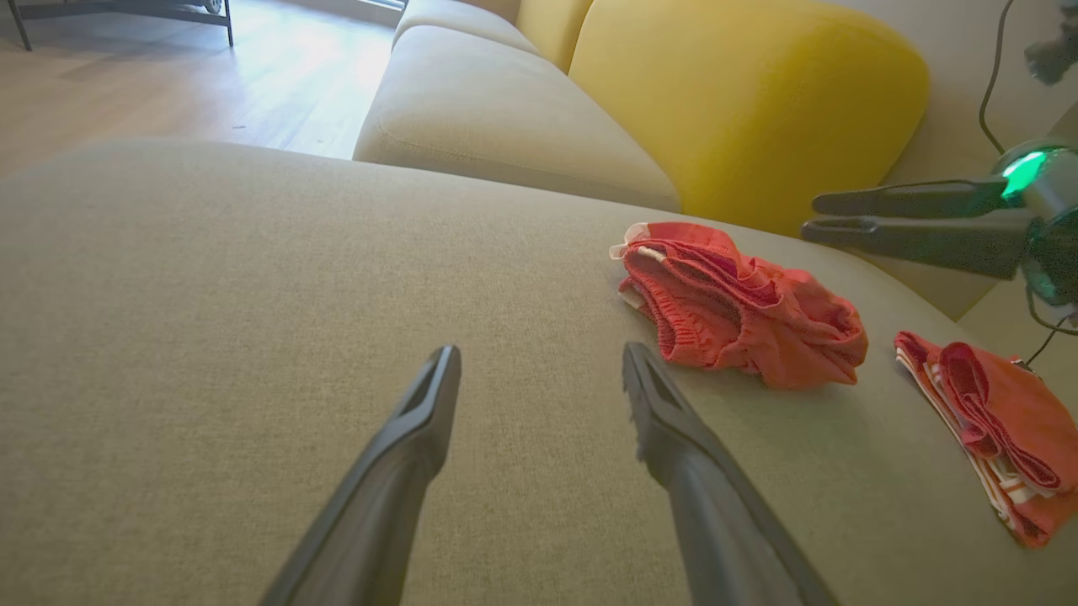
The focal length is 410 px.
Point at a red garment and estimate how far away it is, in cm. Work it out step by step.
Position in the image: (746, 314)
Endpoints: (627, 278), (867, 339)
Span in the image = sqrt((867 - 627)^2 + (339 - 278)^2) = 248 px
Real span: about 16.4 cm
Depth = focal length * real span / span in the image = 410 * 16.4 / 248 = 27.1 cm
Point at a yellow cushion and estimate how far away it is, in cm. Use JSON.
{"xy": [765, 91], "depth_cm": 66.6}
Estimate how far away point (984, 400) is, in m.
0.326
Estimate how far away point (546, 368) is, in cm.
25.1
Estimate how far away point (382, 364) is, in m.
0.222
